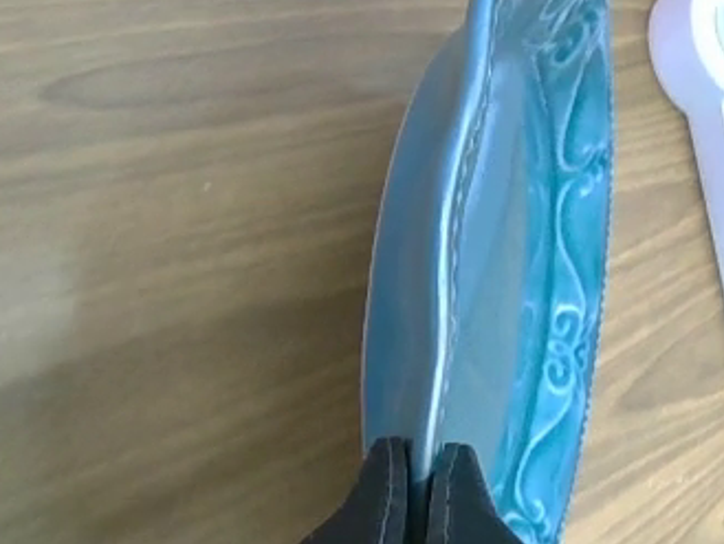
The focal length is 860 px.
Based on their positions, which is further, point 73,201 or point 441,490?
point 73,201

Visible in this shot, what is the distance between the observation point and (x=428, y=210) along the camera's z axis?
144 millimetres

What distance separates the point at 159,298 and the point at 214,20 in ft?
0.276

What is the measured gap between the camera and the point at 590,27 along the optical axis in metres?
0.222

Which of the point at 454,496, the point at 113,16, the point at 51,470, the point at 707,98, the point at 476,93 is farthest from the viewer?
the point at 707,98

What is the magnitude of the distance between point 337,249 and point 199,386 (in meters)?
0.061

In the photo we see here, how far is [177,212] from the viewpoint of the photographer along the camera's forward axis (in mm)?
250

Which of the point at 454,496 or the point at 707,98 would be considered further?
the point at 707,98

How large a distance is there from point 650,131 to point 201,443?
22.3 centimetres

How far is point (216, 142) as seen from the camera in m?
0.259

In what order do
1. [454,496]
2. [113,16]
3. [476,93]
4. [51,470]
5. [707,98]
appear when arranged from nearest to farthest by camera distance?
[454,496] → [476,93] → [51,470] → [113,16] → [707,98]

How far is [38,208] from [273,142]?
0.070 meters

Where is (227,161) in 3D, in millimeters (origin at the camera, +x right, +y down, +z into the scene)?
(-38, -31, 259)

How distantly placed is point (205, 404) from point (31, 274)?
5.5 cm

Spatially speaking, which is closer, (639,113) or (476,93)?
(476,93)

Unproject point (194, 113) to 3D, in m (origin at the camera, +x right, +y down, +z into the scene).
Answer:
(-0.047, -0.044, 0.257)

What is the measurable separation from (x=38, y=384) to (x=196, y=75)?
0.319 feet

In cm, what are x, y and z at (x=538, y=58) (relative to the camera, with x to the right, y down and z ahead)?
(4.5, -5.4, 22.0)

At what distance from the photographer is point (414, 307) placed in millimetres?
142

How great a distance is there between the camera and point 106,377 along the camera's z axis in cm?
23.3

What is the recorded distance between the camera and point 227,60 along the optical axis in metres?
0.265

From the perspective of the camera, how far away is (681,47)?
341 millimetres

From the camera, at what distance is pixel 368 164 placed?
11.11 inches
